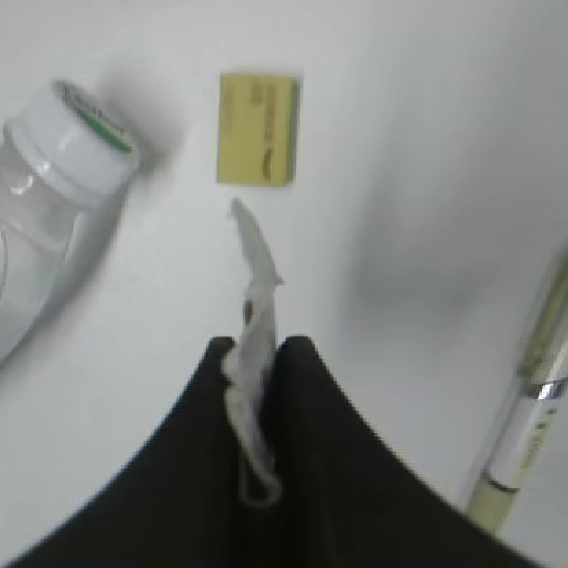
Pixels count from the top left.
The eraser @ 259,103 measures 22 mm across.
